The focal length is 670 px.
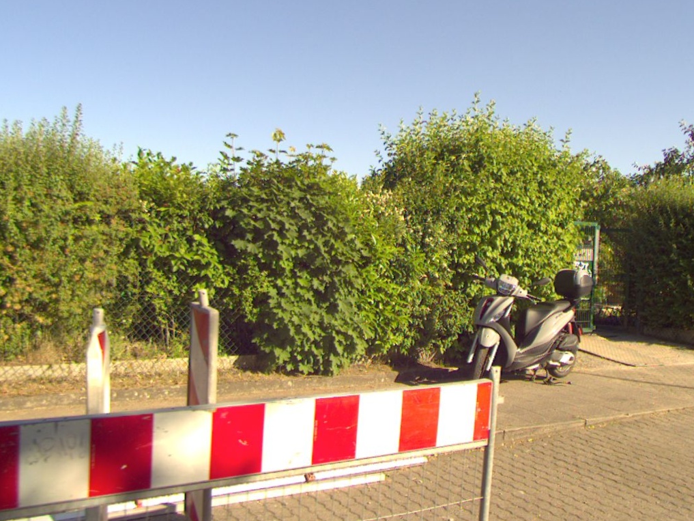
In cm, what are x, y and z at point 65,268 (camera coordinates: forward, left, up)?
(582, 245, -7)

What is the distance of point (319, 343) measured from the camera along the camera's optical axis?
22.7 ft

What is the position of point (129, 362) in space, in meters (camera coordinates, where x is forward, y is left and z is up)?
(6.21, 2.03, -0.92)

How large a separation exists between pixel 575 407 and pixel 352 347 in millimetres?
2337

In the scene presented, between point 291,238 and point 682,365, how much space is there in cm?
589

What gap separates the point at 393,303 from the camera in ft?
24.2

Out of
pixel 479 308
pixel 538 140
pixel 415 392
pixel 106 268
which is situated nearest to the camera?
pixel 106 268

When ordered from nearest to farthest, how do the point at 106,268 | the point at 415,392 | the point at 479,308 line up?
the point at 106,268 < the point at 415,392 < the point at 479,308

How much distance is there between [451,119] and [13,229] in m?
5.72

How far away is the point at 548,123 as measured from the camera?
28.4 feet

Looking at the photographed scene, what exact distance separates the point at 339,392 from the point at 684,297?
757 cm

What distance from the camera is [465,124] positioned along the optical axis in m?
8.59

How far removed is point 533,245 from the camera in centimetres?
830

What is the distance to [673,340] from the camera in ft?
37.0

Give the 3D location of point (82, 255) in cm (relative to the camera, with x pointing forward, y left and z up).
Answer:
(592, 234, 4)

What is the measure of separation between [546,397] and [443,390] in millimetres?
1003

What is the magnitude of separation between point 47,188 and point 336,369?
3.28m

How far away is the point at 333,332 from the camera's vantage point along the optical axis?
6879mm

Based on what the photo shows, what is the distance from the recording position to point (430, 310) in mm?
7782

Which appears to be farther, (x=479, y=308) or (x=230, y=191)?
(x=479, y=308)

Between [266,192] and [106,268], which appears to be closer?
[106,268]

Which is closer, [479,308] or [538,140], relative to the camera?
[479,308]

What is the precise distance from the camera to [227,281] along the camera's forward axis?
21.9 ft
